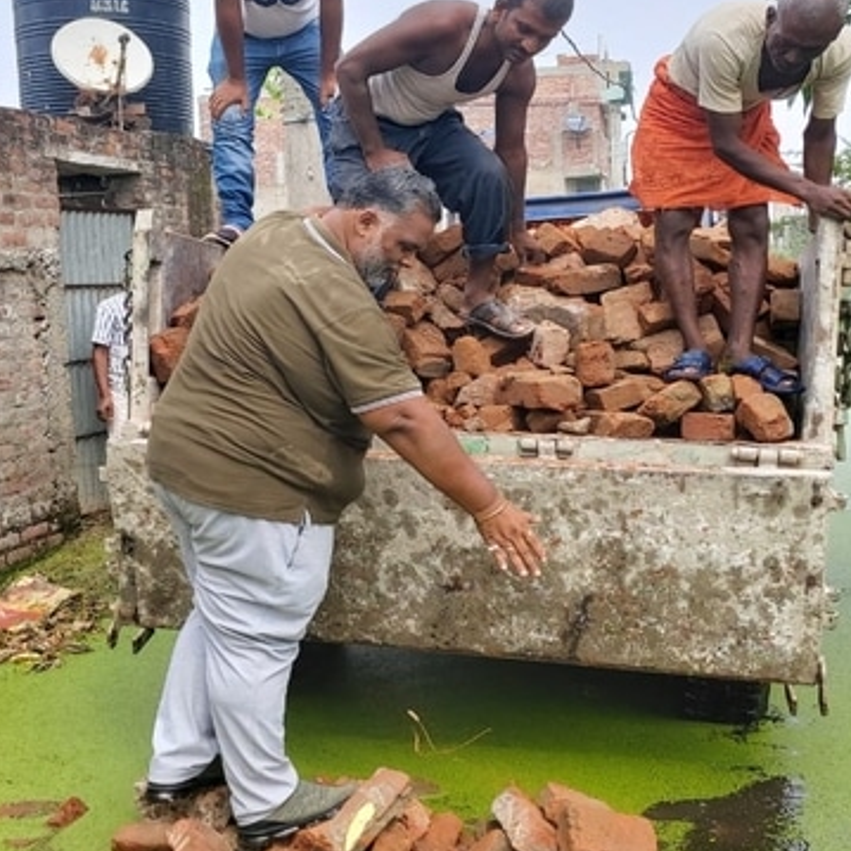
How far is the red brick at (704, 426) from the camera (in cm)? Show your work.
Opposite edges: (680, 425), (735, 427)
Real size: about 14.1 cm
Size in the image = sqrt((735 - 680)^2 + (427 - 425)^2) = 55 px
Focal length: about 1170 px
Distance = focal length * real size / size in the image = 1170 * 14.1 / 55 = 299.9 cm
